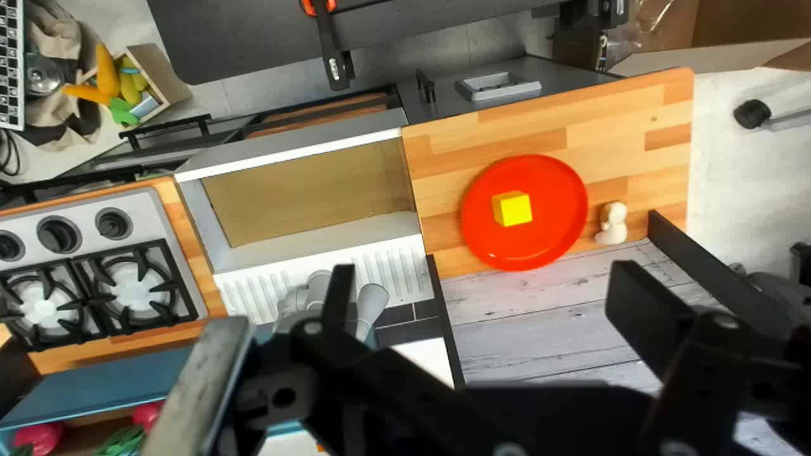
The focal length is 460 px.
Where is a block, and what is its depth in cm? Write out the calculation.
Position in the image: (510, 203)
Endpoints: (493, 211), (530, 206)
Apparent size = sqrt((530 - 493)^2 + (211 - 206)^2) = 37 px
Actual size ≈ 5.3 cm
Distance = focal length * actual size / apparent size = 460 * 5.3 / 37 = 65.9 cm
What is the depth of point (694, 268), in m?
0.627
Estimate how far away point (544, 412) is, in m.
0.088
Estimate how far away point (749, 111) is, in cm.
119.7
